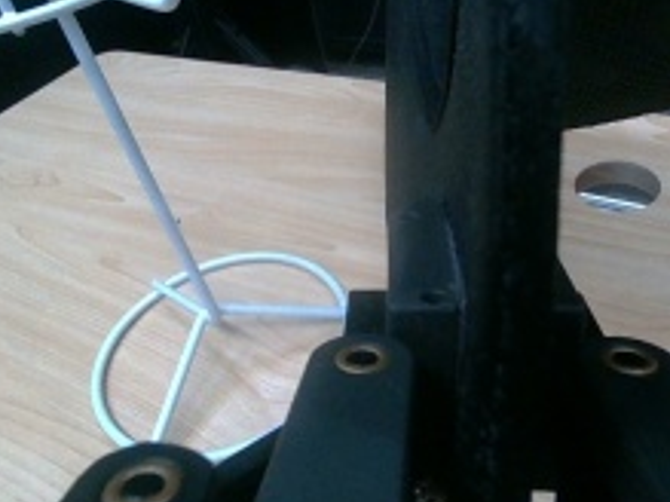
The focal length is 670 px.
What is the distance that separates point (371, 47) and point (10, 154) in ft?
4.204

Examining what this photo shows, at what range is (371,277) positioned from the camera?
374 mm

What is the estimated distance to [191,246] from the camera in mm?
433

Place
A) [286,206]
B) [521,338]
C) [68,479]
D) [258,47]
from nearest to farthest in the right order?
1. [521,338]
2. [68,479]
3. [286,206]
4. [258,47]

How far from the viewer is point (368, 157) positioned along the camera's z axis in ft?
1.540

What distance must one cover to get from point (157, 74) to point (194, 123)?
12.1cm

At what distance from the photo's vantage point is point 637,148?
41.2 centimetres

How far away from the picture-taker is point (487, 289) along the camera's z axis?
2.31 inches

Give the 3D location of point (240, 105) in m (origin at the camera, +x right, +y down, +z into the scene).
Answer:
(-0.079, -0.123, 0.565)

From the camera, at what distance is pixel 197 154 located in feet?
1.699

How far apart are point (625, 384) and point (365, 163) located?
0.402 meters

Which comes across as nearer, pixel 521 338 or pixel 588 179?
pixel 521 338

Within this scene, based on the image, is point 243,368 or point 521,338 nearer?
point 521,338

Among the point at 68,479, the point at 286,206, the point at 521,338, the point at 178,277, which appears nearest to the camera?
the point at 521,338

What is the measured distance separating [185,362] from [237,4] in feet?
5.019

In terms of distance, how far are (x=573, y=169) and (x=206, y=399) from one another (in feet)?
0.853

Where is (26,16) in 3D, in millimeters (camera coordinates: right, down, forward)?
(-82, -62, 181)

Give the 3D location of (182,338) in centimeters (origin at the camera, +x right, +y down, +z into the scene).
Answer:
(-8.2, 4.7, 37.1)

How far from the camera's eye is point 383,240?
15.62 inches

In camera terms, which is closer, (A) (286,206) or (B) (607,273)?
(B) (607,273)

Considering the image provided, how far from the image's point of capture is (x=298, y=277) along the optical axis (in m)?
0.387

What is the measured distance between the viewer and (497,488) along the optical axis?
0.066 meters

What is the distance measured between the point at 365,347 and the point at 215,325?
30.3 cm
